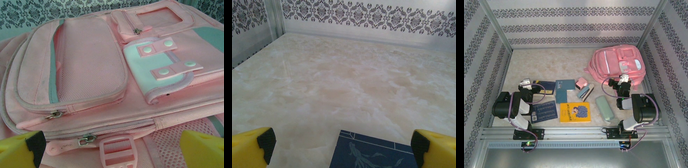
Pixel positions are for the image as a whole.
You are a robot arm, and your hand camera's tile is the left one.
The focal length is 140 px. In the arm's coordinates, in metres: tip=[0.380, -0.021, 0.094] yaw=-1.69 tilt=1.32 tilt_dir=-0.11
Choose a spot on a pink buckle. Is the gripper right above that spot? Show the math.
Pink buckle: at (117, 152)
Spot straight below the gripper: (115, 161)
Error right in the image: about 0.002 m
Error up in the image: about 0.007 m
Image right, in the arm's axes = (cos(yaw), sin(yaw)) = (cos(-1.69), sin(-1.69)) = (-0.119, -0.993)
Image up, in the arm's axes = (-sin(yaw), cos(yaw)) = (0.993, -0.119)
Move = error right * image right + error up * image up = 0.002 * (-0.119, -0.993) + 0.007 * (0.993, -0.119) = (0.007, -0.003) m
New position = tip + move = (0.380, -0.021) + (0.007, -0.003) = (0.387, -0.024) m
Distance to move = sqrt(0.007^2 + (-0.003)^2) = 0.008 m
Lined up (within 0.02 m)? 0.008 < 0.02, so yes
